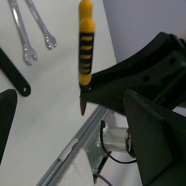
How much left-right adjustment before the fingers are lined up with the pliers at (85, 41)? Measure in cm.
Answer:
Centering the tool tip on the pliers at (85, 41) calls for a sideways translation of 1.4cm right.
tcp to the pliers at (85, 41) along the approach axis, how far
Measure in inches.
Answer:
The remaining forward travel before the fingers are even with the pliers at (85, 41) is 1.9in.
